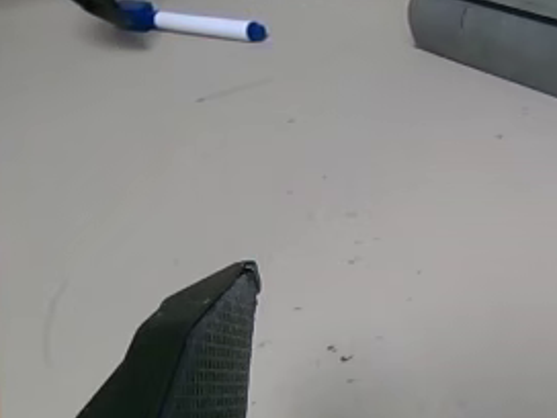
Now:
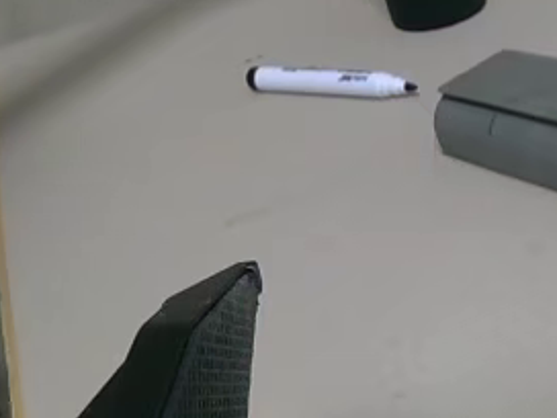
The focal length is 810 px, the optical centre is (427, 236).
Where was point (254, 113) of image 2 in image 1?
[231, 4]
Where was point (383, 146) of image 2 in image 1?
[357, 38]
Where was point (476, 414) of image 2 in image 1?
[425, 284]
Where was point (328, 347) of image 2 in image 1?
[288, 220]
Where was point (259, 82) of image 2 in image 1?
out of view
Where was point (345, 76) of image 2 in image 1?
out of view
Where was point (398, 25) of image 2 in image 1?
out of view
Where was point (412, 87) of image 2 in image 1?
out of view
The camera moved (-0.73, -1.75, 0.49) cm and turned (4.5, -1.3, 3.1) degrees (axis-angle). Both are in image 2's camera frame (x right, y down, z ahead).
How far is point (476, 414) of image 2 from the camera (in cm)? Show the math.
Same point in image 1: (425, 284)
Lens distortion: small
Corrected for the turn = (425, 284) rotated by (-4.5, 1.3, -3.1) degrees = (448, 348)
Shift in y = 348 − 414 = -66 px
Pixels from centre = 348 − 236 = 112 px
Depth = (focal length × move down − pixels from centre × move ahead) / shift = (810 × (-1.75) − 112 × 0.49) / (-66) = (-1417.5 − 54.88) / (-66) = -1472.38 / (-66) = 22.3 cm
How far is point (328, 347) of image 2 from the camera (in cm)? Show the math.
Same point in image 1: (288, 220)
Lens distortion: small
Corrected for the turn = (288, 220) rotated by (-4.5, 1.3, -3.1) degrees = (308, 291)
Shift in y = 291 − 347 = -56 px
Pixels from centre = 291 − 236 = 55 px
Depth = (focal length × move down − pixels from centre × move ahead) / shift = (810 × (-1.75) − 55 × 0.49) / (-56) = (-1417.5 − 26.95) / (-56) = -1444.45 / (-56) = 25.8 cm
